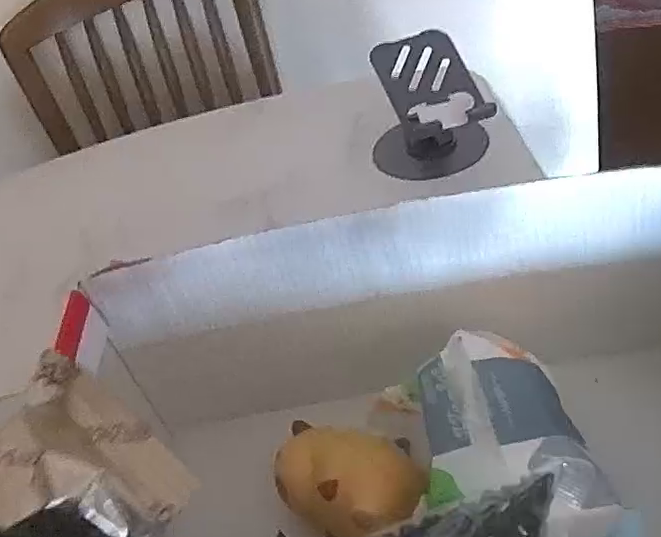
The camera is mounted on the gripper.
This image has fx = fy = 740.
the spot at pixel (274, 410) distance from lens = 15.1 inches
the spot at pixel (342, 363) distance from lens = 14.3 inches
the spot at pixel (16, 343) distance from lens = 19.6 inches
